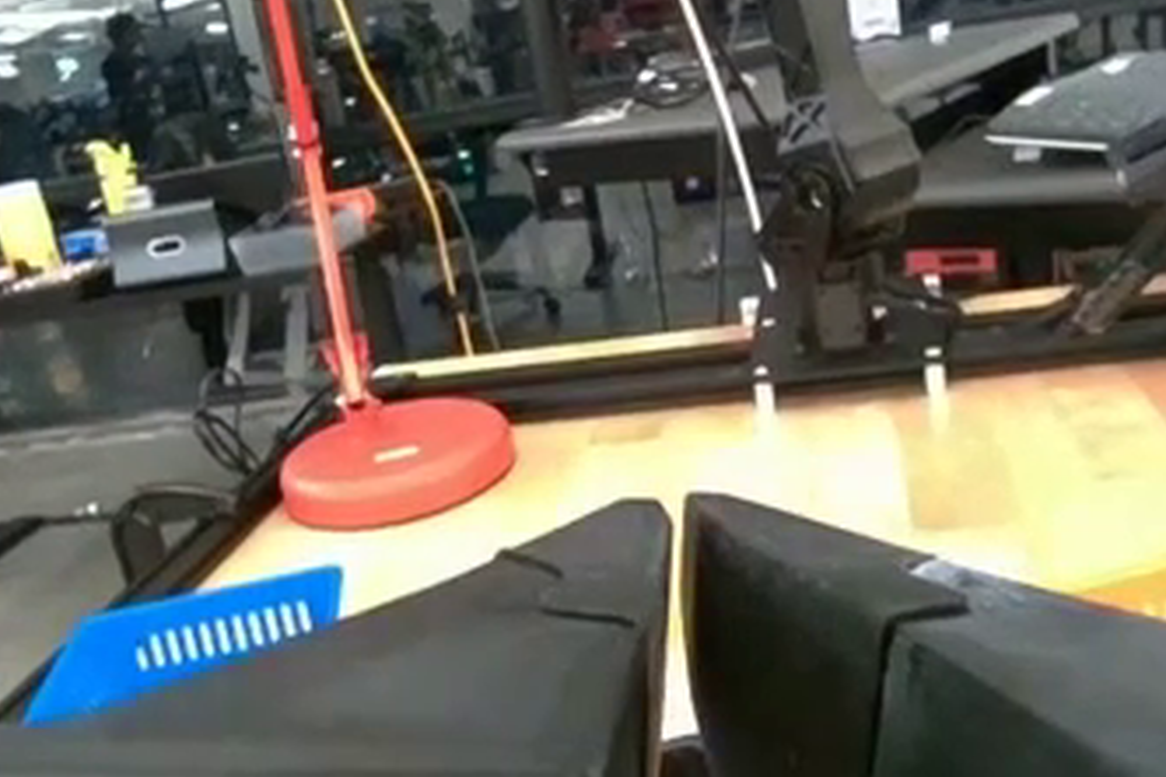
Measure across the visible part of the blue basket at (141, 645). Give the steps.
True span ≈ 12.0 cm
Edges: (45, 680), (340, 581)
Apparent span = √((340 − 45)² + (680 − 581)²) = 311 px
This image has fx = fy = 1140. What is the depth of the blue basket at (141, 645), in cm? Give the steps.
Depth = focal length × true span ÷ apparent span = 1140 × 12.0 ÷ 311 = 44.0 cm
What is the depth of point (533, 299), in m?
3.391
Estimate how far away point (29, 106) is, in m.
3.120
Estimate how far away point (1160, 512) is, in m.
0.519
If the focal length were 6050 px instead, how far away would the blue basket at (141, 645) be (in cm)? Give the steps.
Depth = focal length × true span ÷ apparent span = 6050 × 12.0 ÷ 311 = 233.4 cm
